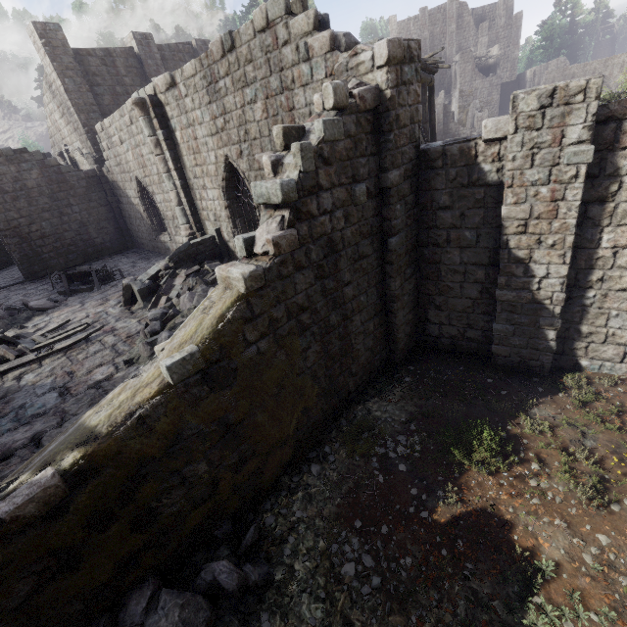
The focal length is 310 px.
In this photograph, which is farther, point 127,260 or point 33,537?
point 127,260

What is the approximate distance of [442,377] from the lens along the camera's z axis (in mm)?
8609

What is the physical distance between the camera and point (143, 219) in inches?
711

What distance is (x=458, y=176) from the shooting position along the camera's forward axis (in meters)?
7.18

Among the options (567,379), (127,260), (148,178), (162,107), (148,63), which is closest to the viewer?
(567,379)

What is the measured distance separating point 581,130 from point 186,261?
11843 mm

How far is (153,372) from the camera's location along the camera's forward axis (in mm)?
4594

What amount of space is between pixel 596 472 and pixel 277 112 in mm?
10592

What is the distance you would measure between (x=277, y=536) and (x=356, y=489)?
1.67m

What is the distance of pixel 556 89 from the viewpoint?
5.48 m

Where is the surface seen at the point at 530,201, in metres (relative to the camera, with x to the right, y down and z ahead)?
(4.46, -2.31, 6.45)

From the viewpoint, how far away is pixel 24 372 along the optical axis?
840 centimetres

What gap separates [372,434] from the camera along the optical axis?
719 centimetres

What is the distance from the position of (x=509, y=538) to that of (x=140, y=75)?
2768 cm

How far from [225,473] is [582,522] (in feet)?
19.5

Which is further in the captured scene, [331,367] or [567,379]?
[567,379]

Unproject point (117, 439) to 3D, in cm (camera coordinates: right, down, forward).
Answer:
(-252, 161, 402)

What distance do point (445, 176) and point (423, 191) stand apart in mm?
564

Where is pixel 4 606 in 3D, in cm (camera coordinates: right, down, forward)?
(-336, 319, 341)

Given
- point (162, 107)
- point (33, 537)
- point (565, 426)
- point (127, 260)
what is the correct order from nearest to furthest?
1. point (33, 537)
2. point (565, 426)
3. point (162, 107)
4. point (127, 260)

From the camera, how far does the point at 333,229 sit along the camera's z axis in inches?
247

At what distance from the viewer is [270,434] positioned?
238 inches

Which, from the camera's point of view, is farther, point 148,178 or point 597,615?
point 148,178
